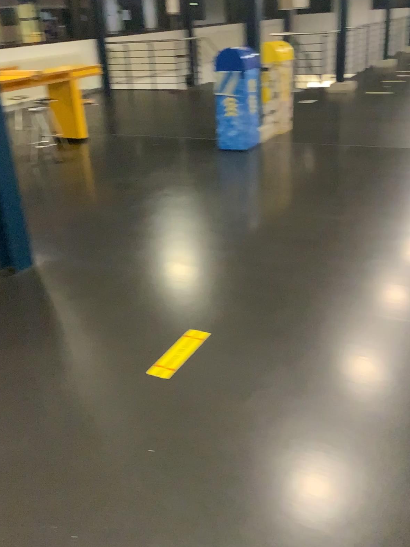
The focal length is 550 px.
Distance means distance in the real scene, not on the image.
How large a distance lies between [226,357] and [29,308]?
1194 mm

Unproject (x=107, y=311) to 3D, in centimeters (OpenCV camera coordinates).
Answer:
(-52, 20, 294)

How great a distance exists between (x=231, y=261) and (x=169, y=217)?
3.18 ft

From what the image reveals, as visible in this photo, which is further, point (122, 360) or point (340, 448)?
point (122, 360)

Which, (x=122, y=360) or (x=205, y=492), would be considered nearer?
(x=205, y=492)

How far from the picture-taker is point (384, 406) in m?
2.14

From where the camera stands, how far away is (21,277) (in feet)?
11.1

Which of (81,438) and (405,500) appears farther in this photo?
(81,438)

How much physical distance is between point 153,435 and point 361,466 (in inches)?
28.9

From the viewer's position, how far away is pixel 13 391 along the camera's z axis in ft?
7.71

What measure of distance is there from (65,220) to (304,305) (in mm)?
2222

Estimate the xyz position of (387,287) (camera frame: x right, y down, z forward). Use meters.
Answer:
(0.99, 0.07, 3.00)

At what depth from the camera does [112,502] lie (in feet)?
5.87

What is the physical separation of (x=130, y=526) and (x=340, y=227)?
2651 millimetres

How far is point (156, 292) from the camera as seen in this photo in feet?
10.2

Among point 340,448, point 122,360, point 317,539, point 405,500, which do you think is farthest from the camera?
point 122,360

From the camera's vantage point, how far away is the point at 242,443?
2.00 m

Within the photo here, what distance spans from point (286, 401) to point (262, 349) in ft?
1.24

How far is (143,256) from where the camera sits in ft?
11.7

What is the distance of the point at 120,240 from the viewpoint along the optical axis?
12.6ft

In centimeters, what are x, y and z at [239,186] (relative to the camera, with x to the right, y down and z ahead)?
(30, -76, 481)

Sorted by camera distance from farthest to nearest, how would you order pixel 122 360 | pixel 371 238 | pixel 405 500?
pixel 371 238
pixel 122 360
pixel 405 500

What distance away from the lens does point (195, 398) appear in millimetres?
2239
